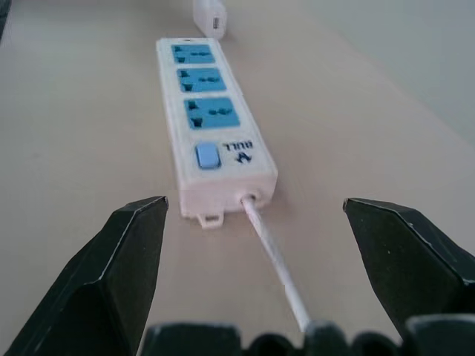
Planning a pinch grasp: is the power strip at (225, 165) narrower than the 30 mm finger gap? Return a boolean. False
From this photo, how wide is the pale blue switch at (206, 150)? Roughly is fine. Around 12 mm.
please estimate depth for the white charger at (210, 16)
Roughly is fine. Around 321 mm.
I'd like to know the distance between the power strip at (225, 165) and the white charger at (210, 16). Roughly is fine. Around 232 mm.
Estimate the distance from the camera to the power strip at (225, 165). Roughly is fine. Around 166 mm.
